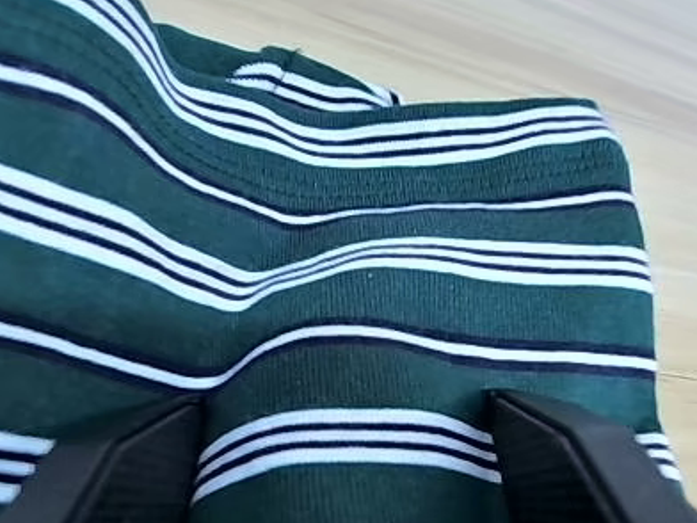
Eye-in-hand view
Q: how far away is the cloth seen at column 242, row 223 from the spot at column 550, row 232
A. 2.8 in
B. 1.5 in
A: A.
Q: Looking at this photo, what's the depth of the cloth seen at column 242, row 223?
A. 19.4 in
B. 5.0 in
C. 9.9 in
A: B.
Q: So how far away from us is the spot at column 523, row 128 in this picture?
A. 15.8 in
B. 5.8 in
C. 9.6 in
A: B.
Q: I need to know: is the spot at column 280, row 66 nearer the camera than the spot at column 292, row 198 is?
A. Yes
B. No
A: B.
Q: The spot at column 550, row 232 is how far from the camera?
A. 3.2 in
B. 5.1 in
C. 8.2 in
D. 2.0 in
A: B.
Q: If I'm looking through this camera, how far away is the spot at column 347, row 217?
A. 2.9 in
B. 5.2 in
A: B.
